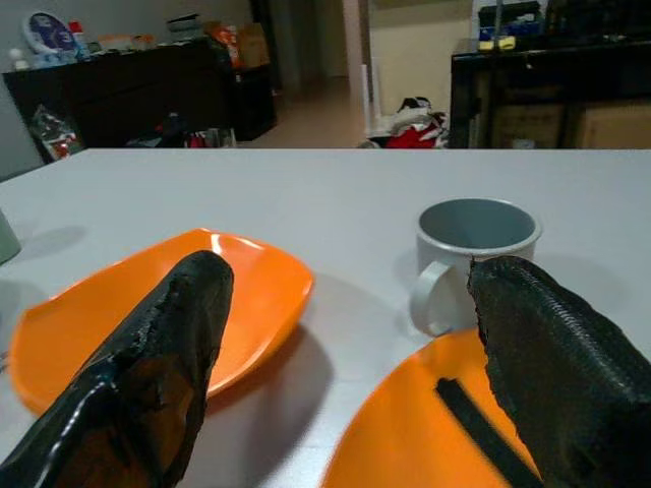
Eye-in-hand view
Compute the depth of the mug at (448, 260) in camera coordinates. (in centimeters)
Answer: around 25.2 cm
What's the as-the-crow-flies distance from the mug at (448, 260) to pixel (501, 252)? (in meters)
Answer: around 0.033 m
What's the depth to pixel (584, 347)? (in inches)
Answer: around 2.5 in
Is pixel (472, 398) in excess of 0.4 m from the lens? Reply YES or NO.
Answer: NO
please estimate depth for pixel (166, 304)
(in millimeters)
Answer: around 71 mm
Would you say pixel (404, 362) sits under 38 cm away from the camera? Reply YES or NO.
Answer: YES
